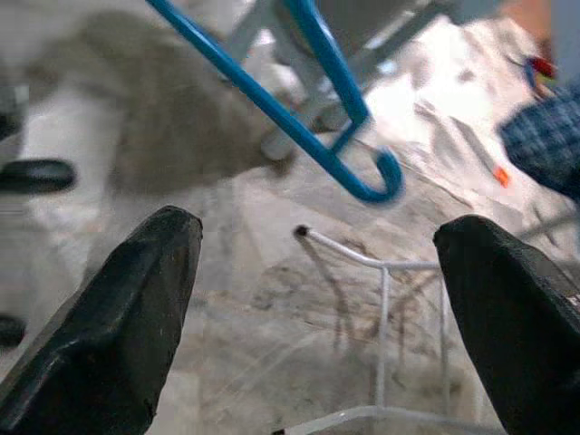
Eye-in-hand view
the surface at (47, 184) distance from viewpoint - 0.74 m.
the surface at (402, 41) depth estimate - 0.86 m.
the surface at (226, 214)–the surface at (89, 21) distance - 0.58 m.
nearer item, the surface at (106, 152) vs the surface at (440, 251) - The surface at (440, 251).
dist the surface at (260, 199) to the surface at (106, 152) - 0.38 m.
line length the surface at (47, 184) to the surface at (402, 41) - 0.83 m.
